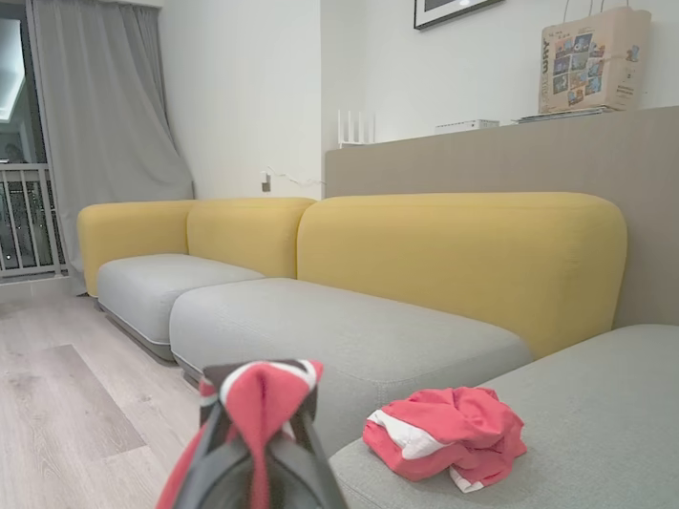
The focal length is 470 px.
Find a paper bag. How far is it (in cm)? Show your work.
Position in the image: (595, 46)
Edges: (542, 57), (644, 63)
Span in the image = sqrt((644 - 542)**2 + (63 - 57)**2) = 102 px
Actual span ~ 30.9 cm
Depth = focal length * actual span / span in the image = 470 * 30.9 / 102 = 142.4 cm
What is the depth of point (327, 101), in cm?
227.5
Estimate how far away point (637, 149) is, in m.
1.163
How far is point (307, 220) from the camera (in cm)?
203.4
